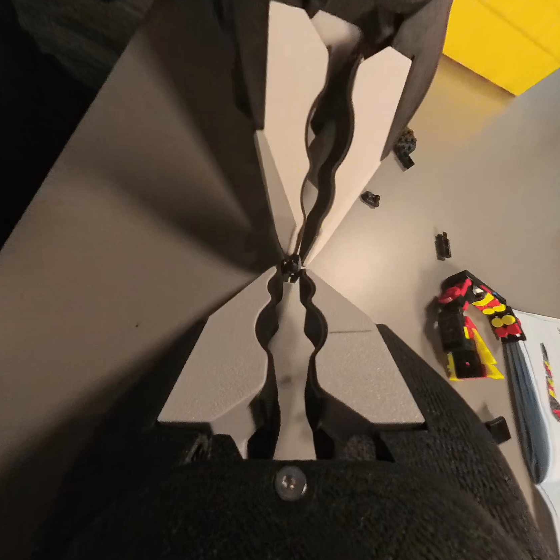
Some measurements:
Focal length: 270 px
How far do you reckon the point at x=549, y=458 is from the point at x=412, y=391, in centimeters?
Around 21.6 centimeters.
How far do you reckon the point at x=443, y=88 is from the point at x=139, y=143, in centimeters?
Around 32.6 centimeters.
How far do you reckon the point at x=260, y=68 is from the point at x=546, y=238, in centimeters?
Around 36.7 centimeters.
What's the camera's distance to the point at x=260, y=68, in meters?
Close to 0.110 meters.
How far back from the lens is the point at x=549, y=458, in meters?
Around 0.176 meters.
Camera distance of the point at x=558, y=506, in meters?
I'd say 0.176 meters.
